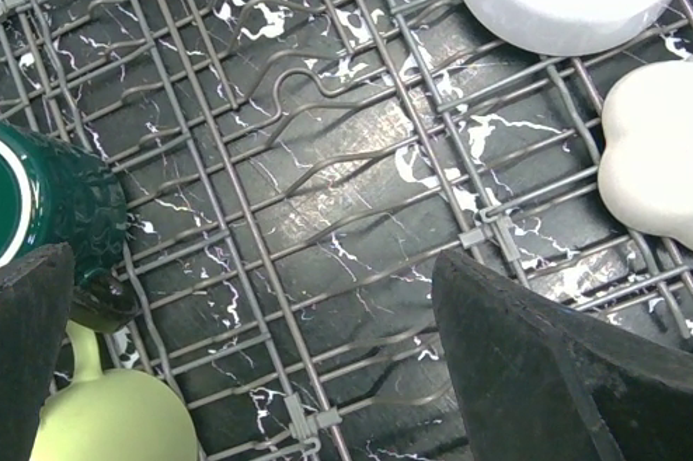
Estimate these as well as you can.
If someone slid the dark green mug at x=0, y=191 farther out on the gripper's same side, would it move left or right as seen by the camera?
left
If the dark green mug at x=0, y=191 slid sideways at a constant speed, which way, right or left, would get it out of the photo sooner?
left
